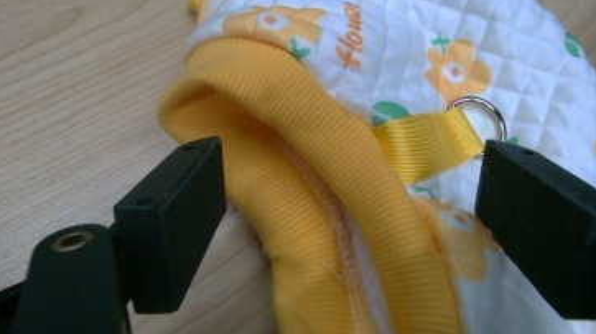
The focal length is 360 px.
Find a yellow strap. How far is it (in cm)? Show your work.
Pixel: (423, 140)
Opposite edges: (417, 113), (443, 172)
Span in the image = sqrt((443 - 417)**2 + (172 - 113)**2) = 64 px
Real span ~ 2.0 cm
Distance = focal length * real span / span in the image = 360 * 2.0 / 64 = 11.2 cm
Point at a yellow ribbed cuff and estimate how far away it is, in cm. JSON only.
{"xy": [313, 181], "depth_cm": 11.2}
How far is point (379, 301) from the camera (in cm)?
9.4
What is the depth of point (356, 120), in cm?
10.4
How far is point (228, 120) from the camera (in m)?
0.116
